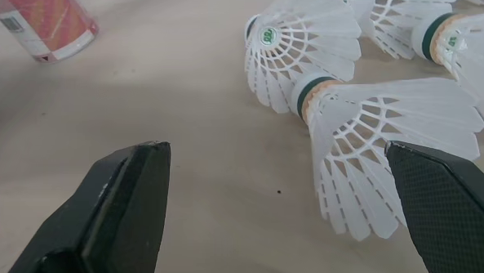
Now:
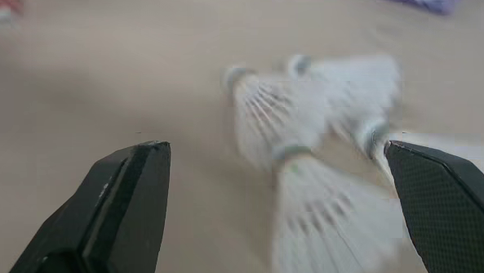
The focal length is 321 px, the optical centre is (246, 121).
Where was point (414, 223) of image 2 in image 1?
on the gripper
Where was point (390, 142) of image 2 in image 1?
on the gripper
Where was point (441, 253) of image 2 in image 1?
on the gripper
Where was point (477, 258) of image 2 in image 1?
on the gripper
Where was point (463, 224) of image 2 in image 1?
on the gripper
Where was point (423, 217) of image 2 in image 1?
on the gripper
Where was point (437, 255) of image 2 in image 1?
on the gripper
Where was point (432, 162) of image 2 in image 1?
on the gripper
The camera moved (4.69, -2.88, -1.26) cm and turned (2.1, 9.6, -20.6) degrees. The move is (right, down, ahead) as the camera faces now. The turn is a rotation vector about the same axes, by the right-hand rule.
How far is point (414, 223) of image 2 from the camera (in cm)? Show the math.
In image 1: it moves with the camera, so can't triangulate
Depth by eye ~ 8.6 cm
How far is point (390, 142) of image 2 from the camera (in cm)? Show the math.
In image 1: it moves with the camera, so can't triangulate
Depth by eye ~ 9.8 cm
